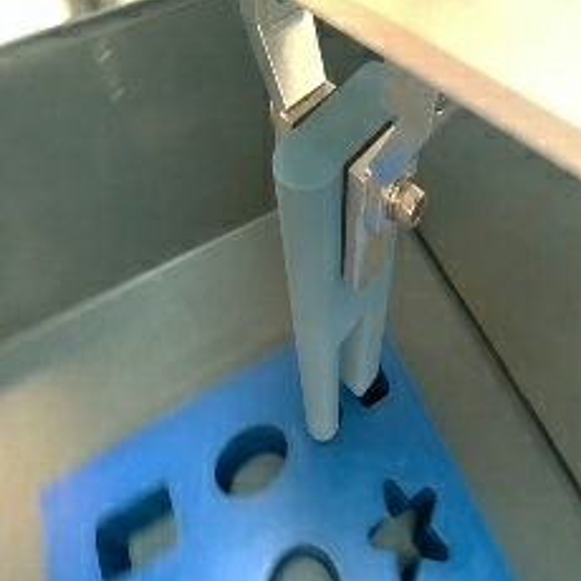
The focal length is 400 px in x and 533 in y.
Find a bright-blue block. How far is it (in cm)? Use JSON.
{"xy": [215, 574], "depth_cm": 22.0}
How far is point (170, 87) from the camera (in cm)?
29.7
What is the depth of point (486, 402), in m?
0.316
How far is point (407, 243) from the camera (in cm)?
38.0
